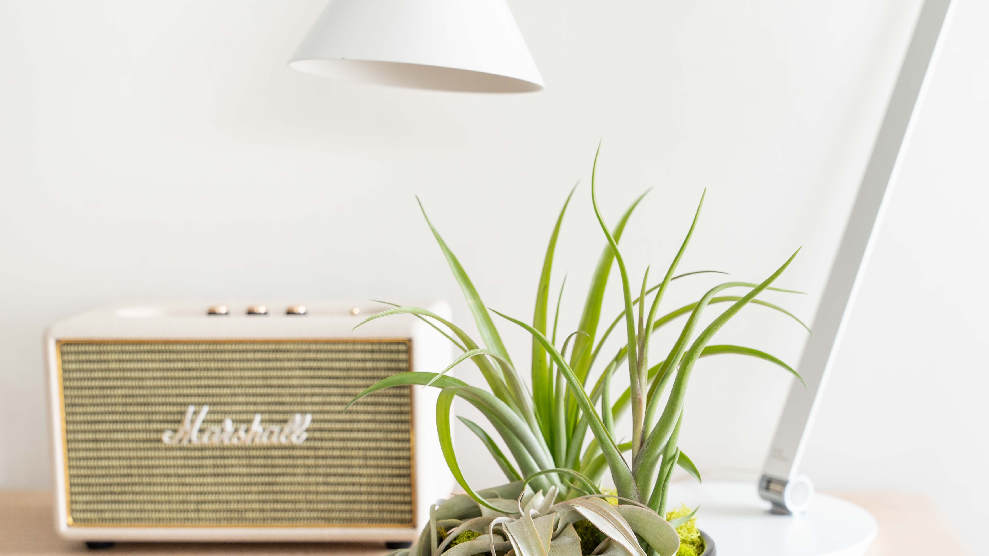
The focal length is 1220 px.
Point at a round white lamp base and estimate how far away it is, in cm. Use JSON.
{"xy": [775, 533], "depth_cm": 88.5}
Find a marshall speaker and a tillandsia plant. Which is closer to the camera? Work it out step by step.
Marshall speaker: pixel (244, 424), depth ≈ 87.3 cm
Tillandsia plant: pixel (555, 493), depth ≈ 64.4 cm
Comparison: 64.4 < 87.3
Answer: tillandsia plant
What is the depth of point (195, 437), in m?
0.875
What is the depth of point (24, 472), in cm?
106.4
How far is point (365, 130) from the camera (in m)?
0.991
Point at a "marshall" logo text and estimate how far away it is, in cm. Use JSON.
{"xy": [239, 433], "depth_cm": 87.3}
